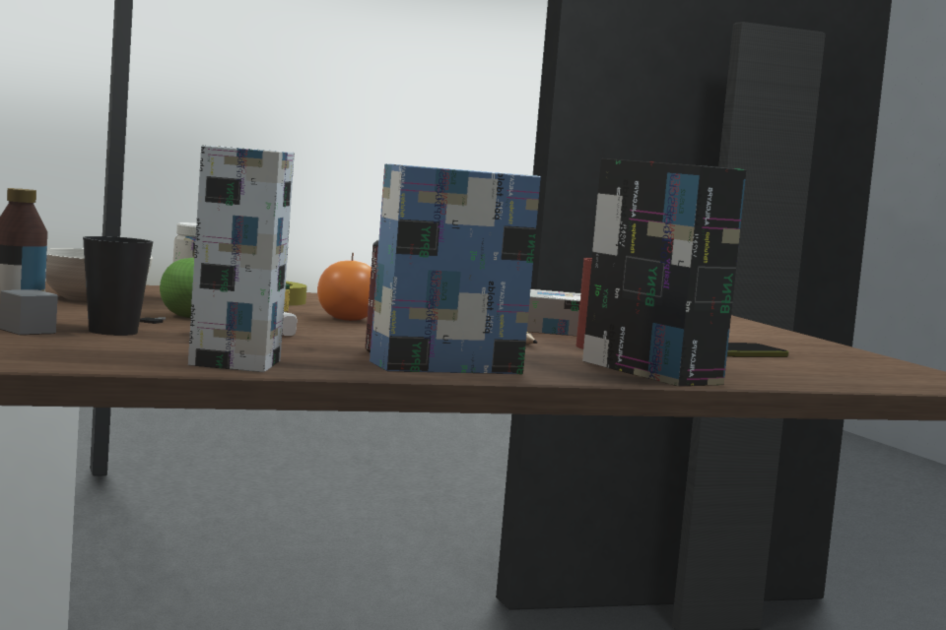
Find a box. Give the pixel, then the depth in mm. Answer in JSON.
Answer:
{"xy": [453, 270], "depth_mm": 1412}

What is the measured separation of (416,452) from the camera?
4.743 metres

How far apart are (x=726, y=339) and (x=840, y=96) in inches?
76.69

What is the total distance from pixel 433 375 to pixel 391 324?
66 mm

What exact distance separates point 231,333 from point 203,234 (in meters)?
0.096

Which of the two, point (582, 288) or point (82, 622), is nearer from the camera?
point (582, 288)

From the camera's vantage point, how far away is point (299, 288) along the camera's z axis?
1.902 meters

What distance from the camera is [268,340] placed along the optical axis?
4.394 feet

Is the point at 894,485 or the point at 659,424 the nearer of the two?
the point at 659,424

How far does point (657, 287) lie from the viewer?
1487mm

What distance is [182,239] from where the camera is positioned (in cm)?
183.3

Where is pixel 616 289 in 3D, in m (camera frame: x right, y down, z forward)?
(0.157, -0.028, 1.541)

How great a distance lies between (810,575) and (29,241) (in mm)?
2435

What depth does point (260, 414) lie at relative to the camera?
5.164 metres

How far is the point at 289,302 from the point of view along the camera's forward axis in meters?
1.890

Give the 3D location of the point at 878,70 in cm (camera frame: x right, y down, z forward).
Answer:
(95.1, -57.4, 329.7)

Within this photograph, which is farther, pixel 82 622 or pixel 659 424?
pixel 659 424

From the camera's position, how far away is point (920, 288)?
17.906 ft
